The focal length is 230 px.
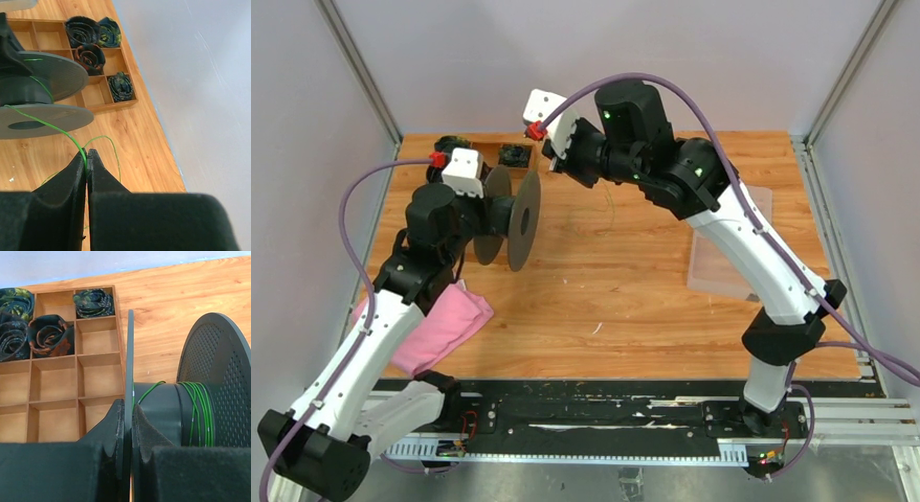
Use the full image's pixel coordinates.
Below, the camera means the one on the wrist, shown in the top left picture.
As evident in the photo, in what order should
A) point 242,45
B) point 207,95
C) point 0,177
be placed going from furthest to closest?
point 207,95 → point 242,45 → point 0,177

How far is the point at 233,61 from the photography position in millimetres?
543

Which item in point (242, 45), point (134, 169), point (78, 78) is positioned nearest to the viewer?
point (78, 78)

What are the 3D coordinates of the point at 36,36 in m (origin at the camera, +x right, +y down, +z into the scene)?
(-0.243, -0.245, 0.589)

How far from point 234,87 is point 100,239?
1.949ft

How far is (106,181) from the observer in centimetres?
8.9

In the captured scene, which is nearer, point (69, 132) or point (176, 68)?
point (69, 132)

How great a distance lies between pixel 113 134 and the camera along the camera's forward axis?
2.134 feet

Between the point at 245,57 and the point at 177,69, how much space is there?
18.0cm

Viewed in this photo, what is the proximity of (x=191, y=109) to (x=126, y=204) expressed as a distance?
2.151 feet

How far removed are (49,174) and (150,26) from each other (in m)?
0.518

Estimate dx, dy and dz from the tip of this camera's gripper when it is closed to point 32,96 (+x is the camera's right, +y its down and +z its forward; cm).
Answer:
(-10.2, -5.8, 14.4)

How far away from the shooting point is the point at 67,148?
56.4 cm

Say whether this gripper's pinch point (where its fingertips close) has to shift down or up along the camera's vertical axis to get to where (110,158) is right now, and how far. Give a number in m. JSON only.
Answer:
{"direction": "down", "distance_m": 0.072}

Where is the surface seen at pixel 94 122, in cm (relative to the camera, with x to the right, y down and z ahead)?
(-8.8, -0.8, 62.5)

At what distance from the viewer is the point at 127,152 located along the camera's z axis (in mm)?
661

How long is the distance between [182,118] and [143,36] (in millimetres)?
287

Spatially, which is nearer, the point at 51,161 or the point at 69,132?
the point at 51,161

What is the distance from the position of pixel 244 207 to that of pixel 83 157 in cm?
61.9

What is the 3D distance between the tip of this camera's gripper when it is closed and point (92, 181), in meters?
0.060

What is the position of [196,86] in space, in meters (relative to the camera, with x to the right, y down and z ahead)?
(0.189, -0.104, 0.629)

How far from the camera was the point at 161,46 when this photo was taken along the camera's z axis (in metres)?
0.683

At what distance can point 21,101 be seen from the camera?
11.18 inches

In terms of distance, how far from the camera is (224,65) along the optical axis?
0.560 metres

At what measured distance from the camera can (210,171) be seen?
66.3 cm

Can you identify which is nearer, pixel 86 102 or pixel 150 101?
pixel 86 102

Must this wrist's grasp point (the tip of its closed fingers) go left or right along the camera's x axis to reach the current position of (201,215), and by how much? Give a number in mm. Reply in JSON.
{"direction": "right", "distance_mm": 35}
